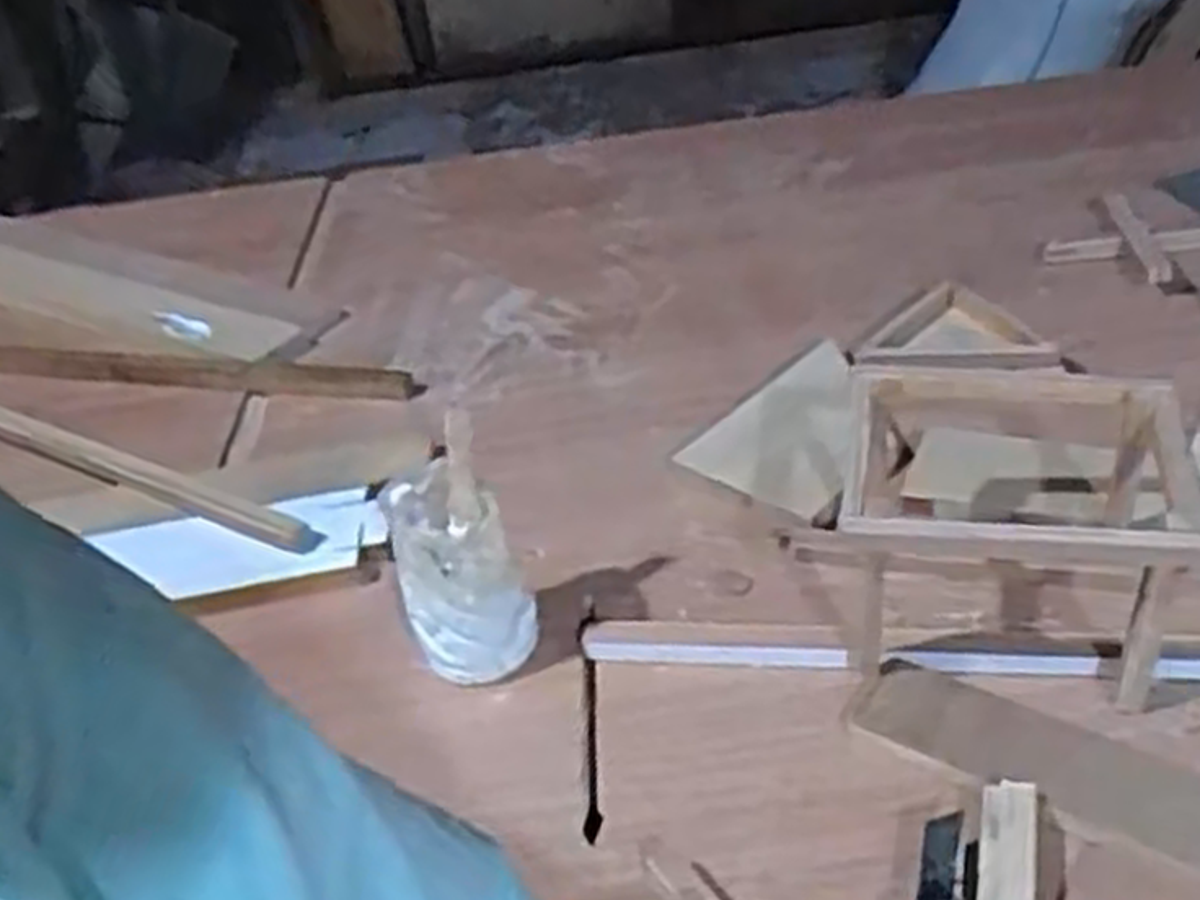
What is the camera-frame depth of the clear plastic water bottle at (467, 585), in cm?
69.7
